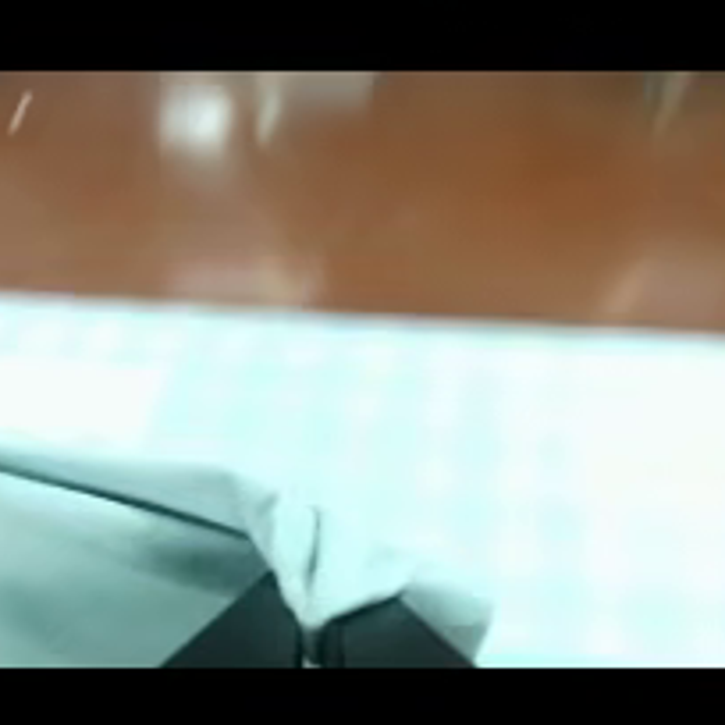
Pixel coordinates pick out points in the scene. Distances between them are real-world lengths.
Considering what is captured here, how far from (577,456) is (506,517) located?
0.10m

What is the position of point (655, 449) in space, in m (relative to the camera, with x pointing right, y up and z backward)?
(0.273, -0.082, -0.778)

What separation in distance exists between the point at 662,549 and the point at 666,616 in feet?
0.20

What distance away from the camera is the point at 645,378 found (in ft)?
2.75

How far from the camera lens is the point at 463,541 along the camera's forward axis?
28.39 inches

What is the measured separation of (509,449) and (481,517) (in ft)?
0.26

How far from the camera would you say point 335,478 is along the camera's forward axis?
77.4 cm

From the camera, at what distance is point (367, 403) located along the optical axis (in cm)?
83.1

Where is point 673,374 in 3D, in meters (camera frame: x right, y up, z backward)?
(0.309, -0.013, -0.838)

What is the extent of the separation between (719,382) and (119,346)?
2.064 feet

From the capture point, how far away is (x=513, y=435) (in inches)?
31.27

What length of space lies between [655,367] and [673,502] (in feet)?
0.53

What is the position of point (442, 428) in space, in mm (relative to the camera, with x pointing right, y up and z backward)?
(78, -65, -804)

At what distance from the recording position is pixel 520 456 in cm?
77.8

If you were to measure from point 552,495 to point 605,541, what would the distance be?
0.201 feet

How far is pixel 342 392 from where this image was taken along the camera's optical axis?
843 mm

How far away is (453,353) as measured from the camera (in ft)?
2.85

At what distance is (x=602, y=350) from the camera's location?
863 millimetres
